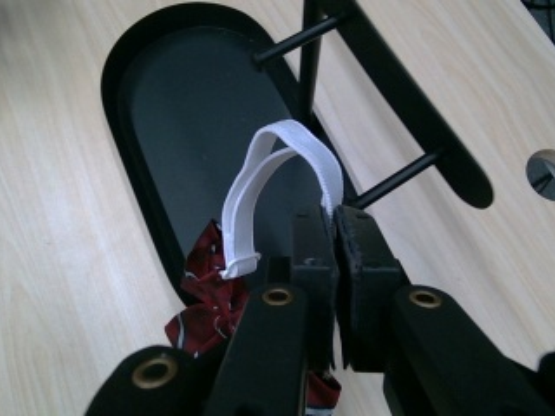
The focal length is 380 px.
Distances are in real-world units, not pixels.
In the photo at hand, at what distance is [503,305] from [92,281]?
12.84 inches

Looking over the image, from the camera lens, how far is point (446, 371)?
0.167 ft

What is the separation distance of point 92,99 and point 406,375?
0.358 m

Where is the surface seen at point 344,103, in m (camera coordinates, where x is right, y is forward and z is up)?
(0.061, 0.343, 0.096)

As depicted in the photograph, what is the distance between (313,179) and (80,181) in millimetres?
196

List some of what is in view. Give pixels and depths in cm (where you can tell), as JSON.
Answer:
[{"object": "bow", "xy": [210, 300], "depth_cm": 25.7}, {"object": "strap", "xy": [288, 148]}]

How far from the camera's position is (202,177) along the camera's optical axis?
320 mm

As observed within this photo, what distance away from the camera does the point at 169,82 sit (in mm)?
344

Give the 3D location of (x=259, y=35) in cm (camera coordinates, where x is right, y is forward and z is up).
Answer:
(-1.6, 33.9, 15.5)

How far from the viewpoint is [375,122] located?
337 millimetres

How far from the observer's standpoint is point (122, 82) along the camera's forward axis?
1.131 feet

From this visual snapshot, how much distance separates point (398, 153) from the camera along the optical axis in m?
0.329

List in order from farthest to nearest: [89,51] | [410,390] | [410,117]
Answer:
[89,51] > [410,117] > [410,390]

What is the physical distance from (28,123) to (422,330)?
1.246ft

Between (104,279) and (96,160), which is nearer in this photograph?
(104,279)

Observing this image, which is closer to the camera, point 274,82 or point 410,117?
point 410,117

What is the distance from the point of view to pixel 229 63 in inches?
13.73

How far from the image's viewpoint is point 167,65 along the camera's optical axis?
13.75 inches
